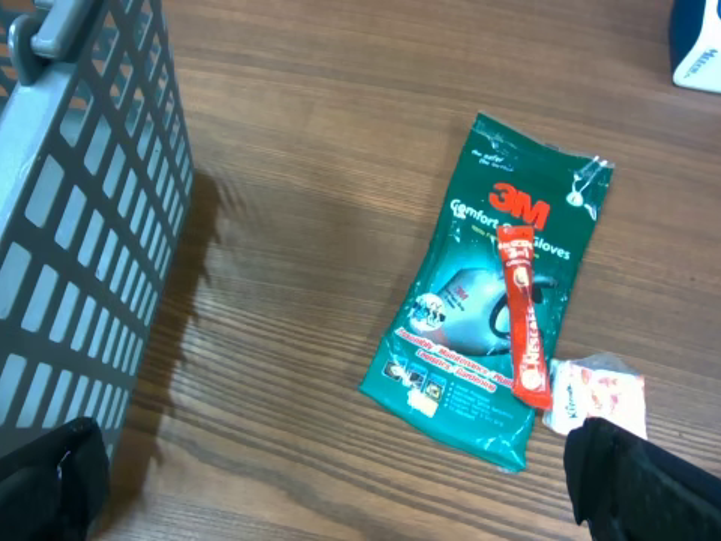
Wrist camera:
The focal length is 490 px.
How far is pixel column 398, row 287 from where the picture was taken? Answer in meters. 0.426 meters, roughly.
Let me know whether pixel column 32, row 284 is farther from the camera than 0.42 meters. no
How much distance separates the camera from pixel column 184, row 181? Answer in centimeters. I'd say 37.0 centimeters.
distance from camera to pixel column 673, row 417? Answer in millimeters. Pixel column 673, row 417 sits about 411 millimeters away.
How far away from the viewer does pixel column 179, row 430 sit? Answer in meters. It's about 0.370 meters away.
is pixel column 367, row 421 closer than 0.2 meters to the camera no
